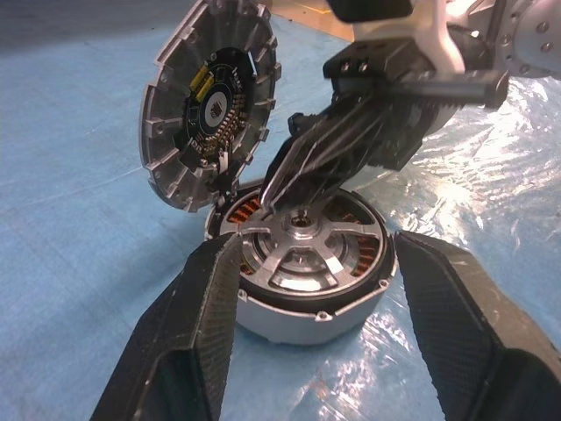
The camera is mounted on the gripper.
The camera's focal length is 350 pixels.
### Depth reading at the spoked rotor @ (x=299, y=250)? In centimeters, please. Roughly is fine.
16 centimetres

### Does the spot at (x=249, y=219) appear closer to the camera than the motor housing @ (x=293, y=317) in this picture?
no

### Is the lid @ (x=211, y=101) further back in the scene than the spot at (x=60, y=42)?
no

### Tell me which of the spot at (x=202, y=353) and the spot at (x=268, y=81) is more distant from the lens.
the spot at (x=268, y=81)

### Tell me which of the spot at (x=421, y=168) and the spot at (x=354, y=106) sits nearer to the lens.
the spot at (x=354, y=106)

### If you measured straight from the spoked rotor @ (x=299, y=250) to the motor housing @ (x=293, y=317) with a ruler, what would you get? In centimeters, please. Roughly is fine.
3 centimetres

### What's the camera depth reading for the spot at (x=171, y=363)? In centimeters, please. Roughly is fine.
6 centimetres

